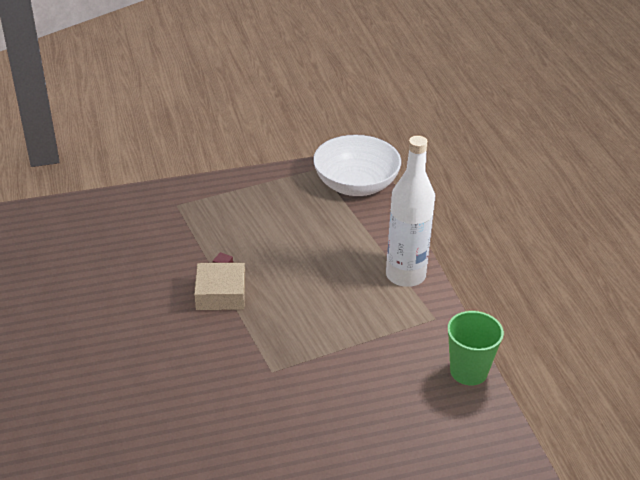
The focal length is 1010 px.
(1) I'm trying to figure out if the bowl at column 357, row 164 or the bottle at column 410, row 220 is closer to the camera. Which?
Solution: The bottle.
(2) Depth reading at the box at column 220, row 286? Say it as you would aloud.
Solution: One hundred eighty-two centimetres.
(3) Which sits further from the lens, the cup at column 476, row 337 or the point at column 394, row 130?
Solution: The point at column 394, row 130.
